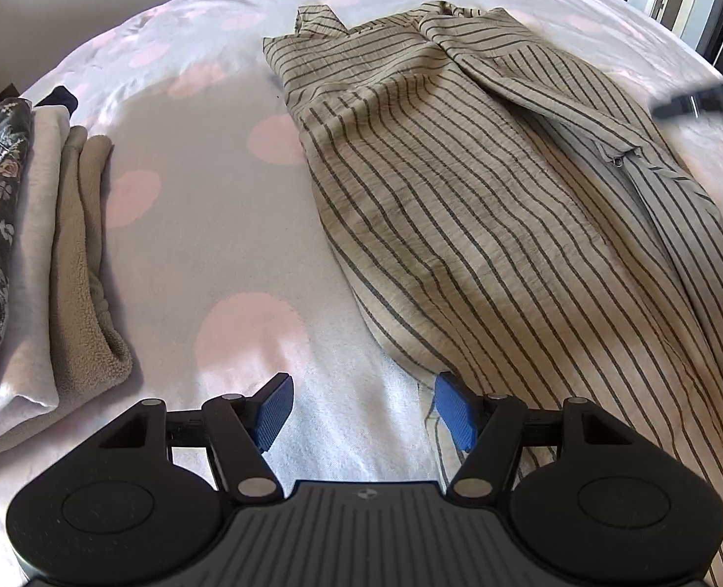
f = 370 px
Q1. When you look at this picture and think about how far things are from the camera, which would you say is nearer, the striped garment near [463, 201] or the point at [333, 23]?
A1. The striped garment near [463, 201]

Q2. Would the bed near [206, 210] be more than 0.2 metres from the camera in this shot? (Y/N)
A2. Y

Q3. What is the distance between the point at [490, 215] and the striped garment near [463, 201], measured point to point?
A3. Roughly 0.019 metres

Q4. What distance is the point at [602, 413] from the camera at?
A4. Roughly 0.082 metres

